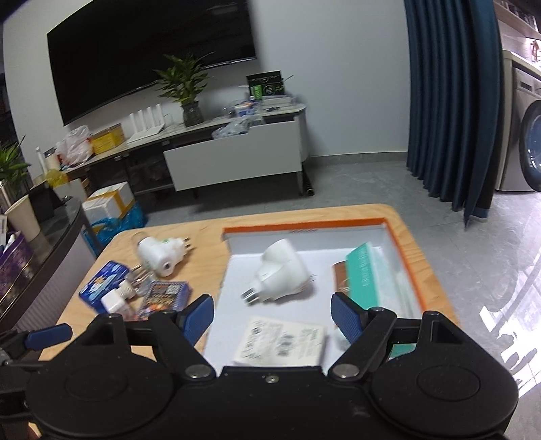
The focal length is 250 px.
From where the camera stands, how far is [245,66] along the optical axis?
1177 mm

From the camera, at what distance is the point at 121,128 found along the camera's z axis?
128.3cm

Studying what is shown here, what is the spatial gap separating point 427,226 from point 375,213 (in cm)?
73.2

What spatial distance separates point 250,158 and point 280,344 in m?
0.95

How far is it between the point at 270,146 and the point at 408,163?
93.6 centimetres

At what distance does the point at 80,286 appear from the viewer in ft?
1.20

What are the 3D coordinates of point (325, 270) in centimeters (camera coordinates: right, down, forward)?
(6.9, 4.3, 32.2)

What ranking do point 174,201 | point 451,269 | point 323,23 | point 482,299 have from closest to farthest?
point 482,299
point 451,269
point 323,23
point 174,201

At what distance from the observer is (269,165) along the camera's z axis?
1.08 m

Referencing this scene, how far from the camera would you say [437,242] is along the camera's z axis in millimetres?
868

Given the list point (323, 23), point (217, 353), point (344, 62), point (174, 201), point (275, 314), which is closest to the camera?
point (217, 353)

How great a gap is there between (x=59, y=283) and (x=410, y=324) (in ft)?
2.13

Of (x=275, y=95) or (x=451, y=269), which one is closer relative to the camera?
(x=451, y=269)

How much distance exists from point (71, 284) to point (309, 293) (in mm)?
565

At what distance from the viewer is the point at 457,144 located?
874 mm

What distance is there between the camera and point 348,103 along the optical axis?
1305 millimetres

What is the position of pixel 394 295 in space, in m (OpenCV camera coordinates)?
(0.115, 0.055, 0.215)

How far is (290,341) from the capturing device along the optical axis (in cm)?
22.1

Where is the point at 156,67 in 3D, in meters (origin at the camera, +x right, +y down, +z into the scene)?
(-0.658, -0.956, 1.072)

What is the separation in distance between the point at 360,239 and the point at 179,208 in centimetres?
123.9

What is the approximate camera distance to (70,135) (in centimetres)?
105.3

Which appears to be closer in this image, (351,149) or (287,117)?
(287,117)

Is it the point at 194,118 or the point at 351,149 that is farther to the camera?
the point at 351,149
